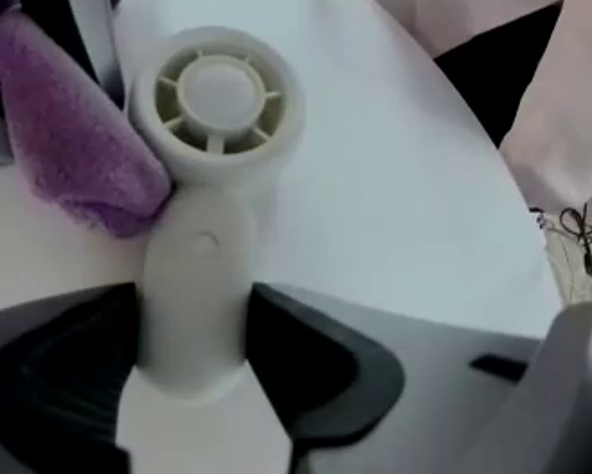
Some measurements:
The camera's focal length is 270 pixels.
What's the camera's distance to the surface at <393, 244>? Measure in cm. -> 15.3 centimetres
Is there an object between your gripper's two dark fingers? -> Yes, there is.
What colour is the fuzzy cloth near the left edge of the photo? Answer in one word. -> Purple
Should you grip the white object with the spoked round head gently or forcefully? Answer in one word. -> Gently
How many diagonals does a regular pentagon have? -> Five diagonals
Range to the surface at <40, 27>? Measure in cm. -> 4.0 centimetres
